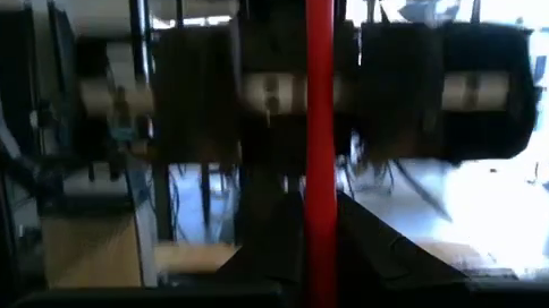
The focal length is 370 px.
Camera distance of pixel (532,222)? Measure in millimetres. That's 2743 mm.
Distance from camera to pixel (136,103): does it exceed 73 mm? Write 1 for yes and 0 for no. 1
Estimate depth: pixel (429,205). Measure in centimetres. About 308.0 cm from the camera.
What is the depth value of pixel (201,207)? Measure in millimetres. Looks like 2708 mm.
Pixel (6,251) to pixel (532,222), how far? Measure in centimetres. Straight line: 325.6 cm.
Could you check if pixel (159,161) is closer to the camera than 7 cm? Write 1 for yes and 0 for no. 0
